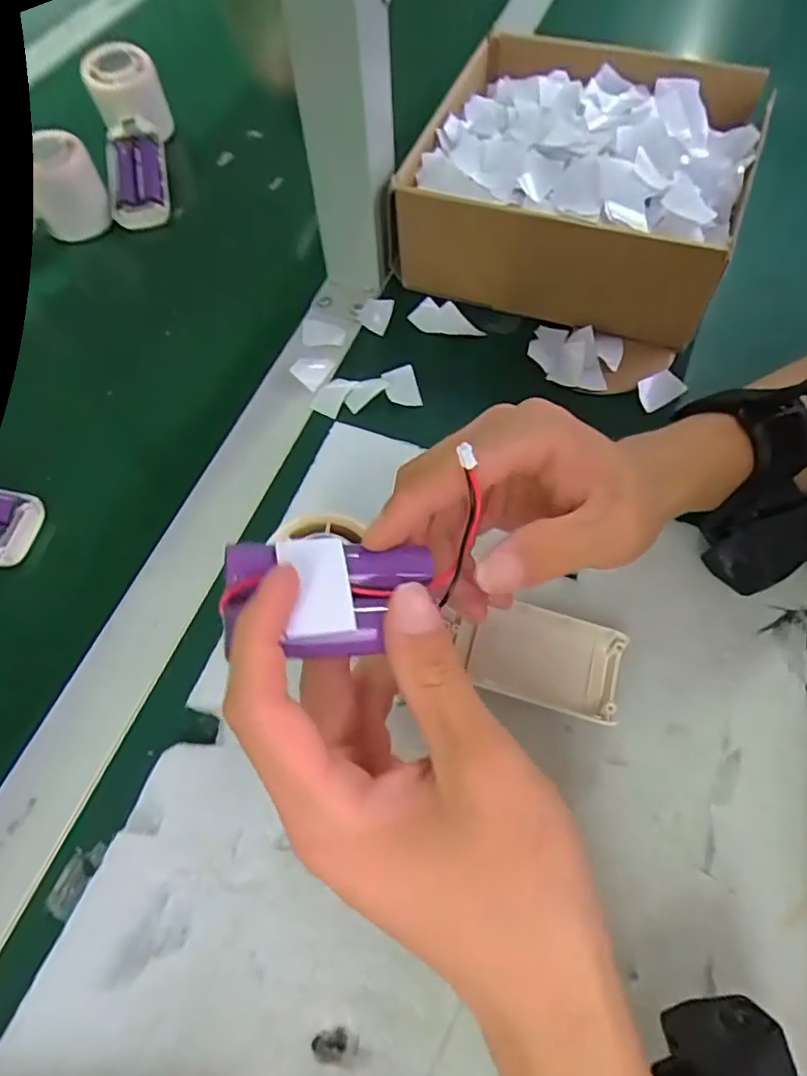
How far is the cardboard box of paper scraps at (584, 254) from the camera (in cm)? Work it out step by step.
Opposite edges: (409, 150), (740, 228)
Physical size ≈ 24.1 cm
Apparent size = √((740 − 409)² + (228 − 150)²) = 340 px
Focal length ≈ 580 px
Depth = focal length × physical size ÷ apparent size = 580 × 24.1 ÷ 340 = 41.1 cm
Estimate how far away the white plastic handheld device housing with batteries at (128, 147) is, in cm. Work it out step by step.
Opposite edges: (115, 41), (155, 228)
Physical size ≈ 16.0 cm
Apparent size = √((155 − 115)² + (228 − 41)²) = 191 px
Depth = focal length × physical size ÷ apparent size = 580 × 16.0 ÷ 191 = 48.6 cm
